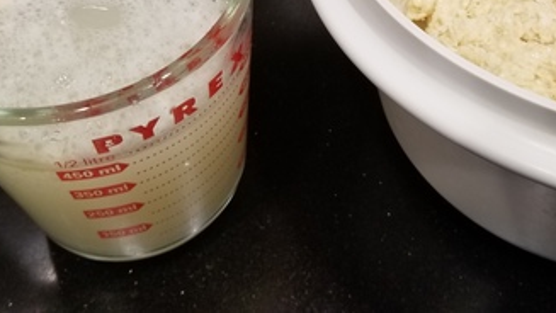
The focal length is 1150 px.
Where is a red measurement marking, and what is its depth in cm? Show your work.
Location: (92, 172)
Opposite edges: (58, 177), (126, 167)
Apparent size = √((126 - 58)² + (177 - 167)²) = 69 px
Actual size ≈ 2.5 cm
Depth = focal length × actual size / apparent size = 1150 × 2.5 / 69 = 41.7 cm
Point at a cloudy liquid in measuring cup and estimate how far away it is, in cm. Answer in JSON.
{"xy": [92, 58], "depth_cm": 43.8}
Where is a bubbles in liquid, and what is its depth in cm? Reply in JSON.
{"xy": [84, 24], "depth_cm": 45.2}
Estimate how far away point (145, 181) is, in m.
0.429
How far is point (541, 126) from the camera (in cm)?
37.9
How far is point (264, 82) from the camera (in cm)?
55.3
